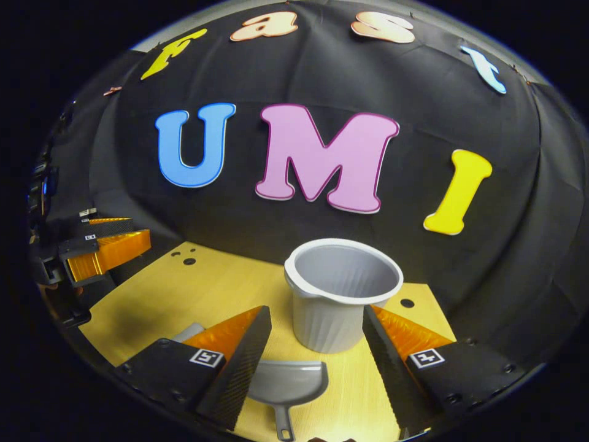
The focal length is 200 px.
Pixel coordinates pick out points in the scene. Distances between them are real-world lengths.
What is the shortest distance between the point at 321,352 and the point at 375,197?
0.456 meters

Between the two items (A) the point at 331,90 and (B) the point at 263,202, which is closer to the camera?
(A) the point at 331,90

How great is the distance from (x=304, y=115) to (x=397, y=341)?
0.486 metres

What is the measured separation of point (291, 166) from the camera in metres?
0.483

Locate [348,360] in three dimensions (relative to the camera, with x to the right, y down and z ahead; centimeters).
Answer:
(11.3, 36.3, 32.8)

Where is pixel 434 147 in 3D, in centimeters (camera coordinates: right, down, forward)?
(34.7, -22.0, 37.2)

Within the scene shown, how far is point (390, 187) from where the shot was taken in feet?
1.499

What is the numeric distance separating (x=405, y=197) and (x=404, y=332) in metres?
0.462

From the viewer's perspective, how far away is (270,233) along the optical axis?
2.002ft

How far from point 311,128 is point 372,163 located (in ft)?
0.568

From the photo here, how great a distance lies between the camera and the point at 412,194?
0.450m

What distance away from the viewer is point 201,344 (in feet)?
0.268

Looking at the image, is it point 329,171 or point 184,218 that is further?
point 184,218

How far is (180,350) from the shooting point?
0.066 meters

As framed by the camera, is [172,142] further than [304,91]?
Yes

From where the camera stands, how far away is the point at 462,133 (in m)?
0.323

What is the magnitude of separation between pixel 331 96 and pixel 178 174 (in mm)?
555

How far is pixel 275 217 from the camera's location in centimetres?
57.6

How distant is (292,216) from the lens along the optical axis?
562 millimetres

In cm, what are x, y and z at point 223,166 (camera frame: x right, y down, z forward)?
(-21.5, -18.3, 53.5)

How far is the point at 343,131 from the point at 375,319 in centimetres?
43.5
